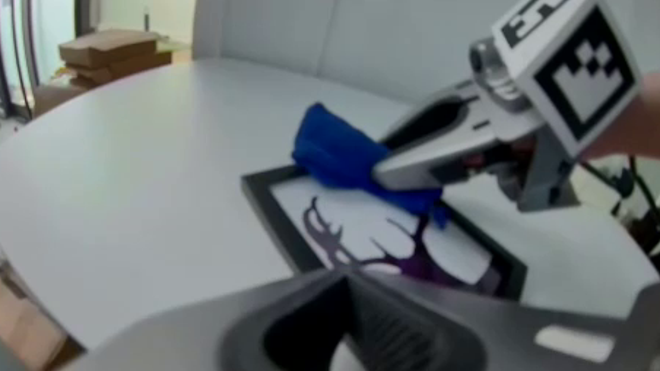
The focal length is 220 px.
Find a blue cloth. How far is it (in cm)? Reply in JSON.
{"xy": [332, 149], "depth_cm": 18.0}
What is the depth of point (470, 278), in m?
0.137
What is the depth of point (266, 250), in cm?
12.8
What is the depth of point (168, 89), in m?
0.294
